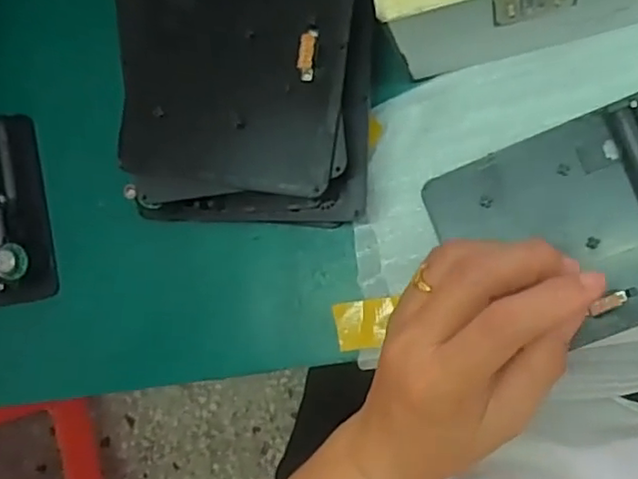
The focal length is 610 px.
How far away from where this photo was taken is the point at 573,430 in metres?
0.346

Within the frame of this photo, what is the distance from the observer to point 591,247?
29.7cm

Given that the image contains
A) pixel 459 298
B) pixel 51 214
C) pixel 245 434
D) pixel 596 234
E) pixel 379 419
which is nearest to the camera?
pixel 459 298

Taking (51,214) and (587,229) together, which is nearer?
(587,229)

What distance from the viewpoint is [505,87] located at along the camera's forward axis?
0.316 m

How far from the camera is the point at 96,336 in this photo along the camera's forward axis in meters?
0.411

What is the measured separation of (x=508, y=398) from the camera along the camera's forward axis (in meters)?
0.253

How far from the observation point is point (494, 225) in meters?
0.312

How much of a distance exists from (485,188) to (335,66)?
98 mm

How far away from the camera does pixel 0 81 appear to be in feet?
1.412

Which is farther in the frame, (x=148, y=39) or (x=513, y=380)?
(x=148, y=39)

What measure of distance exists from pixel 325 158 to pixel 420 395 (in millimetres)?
122

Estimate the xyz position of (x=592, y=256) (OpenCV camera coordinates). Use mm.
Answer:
(142, 8, 297)

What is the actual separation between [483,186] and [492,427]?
12.7 centimetres

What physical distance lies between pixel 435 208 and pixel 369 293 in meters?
0.059

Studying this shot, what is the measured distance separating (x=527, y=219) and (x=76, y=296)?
0.899ft

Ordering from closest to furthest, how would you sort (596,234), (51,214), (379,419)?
(379,419) → (596,234) → (51,214)

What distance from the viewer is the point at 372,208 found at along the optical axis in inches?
13.13

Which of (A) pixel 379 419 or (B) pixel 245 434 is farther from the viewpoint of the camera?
(B) pixel 245 434

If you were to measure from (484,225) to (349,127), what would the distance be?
0.086 meters

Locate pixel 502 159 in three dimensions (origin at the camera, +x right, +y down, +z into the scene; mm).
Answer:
(98, -42, 312)

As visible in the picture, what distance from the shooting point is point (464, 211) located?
1.039 ft

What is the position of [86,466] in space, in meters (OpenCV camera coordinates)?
(-0.377, 0.380, 1.060)
